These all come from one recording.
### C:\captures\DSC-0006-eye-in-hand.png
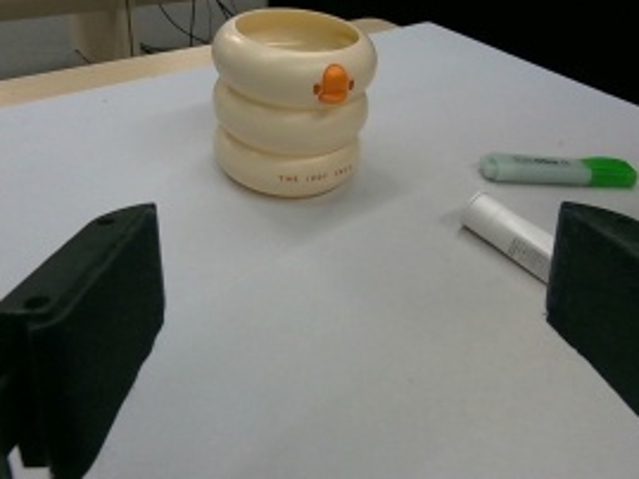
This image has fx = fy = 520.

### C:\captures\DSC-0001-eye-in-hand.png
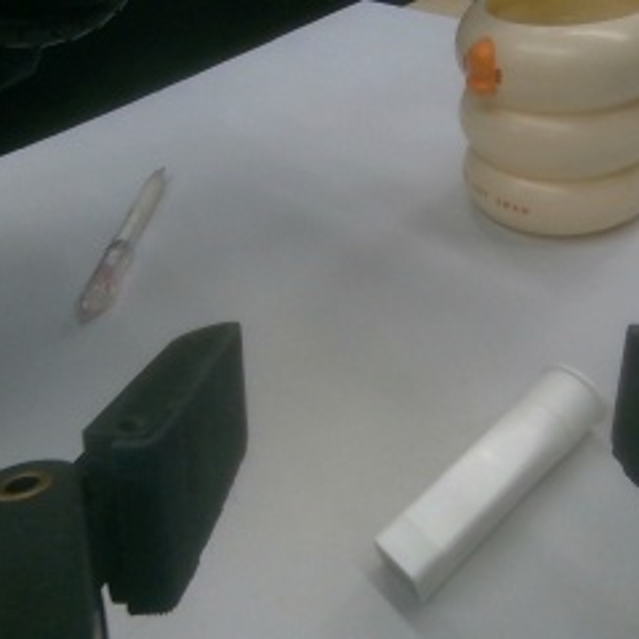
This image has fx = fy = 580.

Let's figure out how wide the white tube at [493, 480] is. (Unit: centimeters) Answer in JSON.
{"value_cm": 2.2}
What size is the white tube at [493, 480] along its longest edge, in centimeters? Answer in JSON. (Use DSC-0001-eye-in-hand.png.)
{"value_cm": 8.8}
